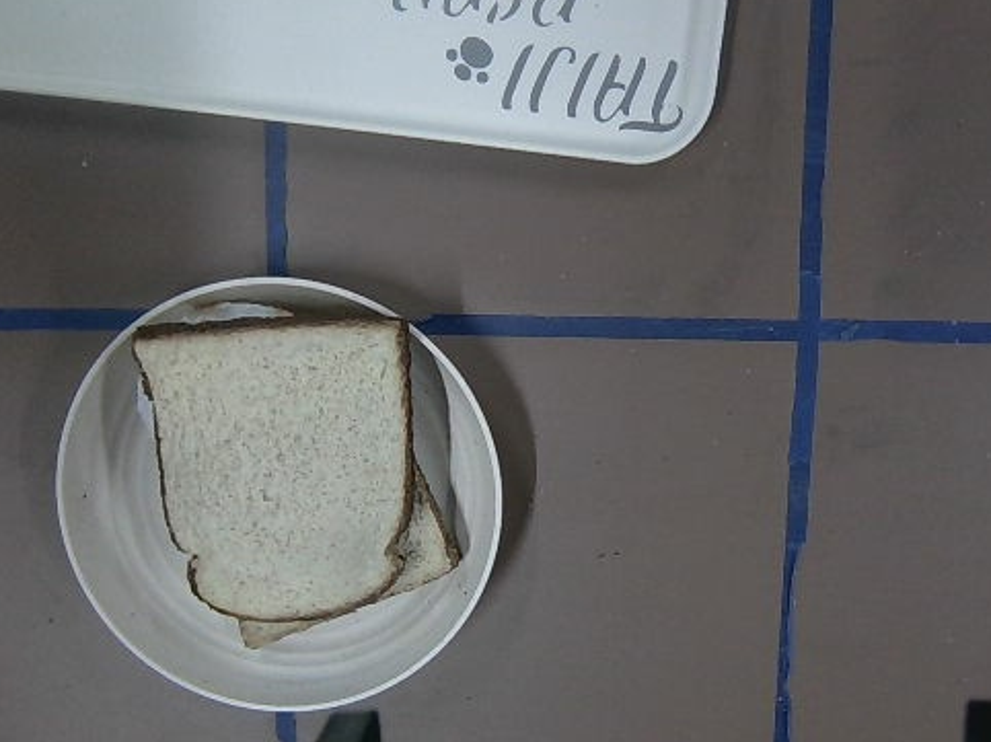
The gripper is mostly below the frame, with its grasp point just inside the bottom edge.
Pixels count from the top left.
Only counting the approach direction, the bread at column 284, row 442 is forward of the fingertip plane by 24.9 centimetres.
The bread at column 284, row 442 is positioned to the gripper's left.
